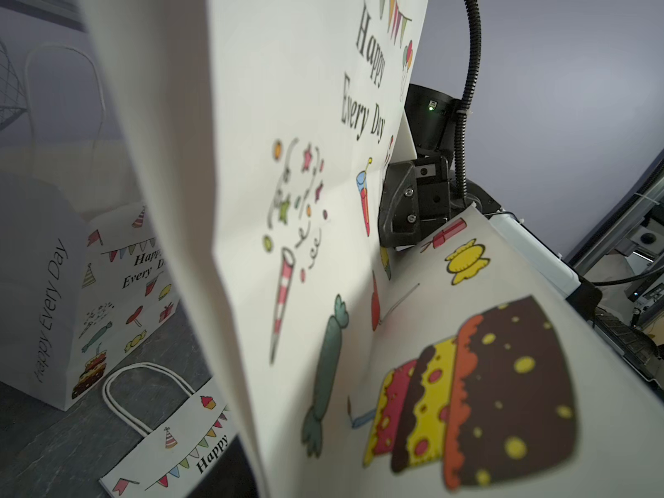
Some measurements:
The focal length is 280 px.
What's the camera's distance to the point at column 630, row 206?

About 56.2 cm.

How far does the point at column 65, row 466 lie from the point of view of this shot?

Its depth is about 34.7 cm.

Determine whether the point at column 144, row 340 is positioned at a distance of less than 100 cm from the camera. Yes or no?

yes

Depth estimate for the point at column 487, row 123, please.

Close to 59.5 cm.

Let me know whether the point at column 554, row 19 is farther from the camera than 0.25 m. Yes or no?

yes

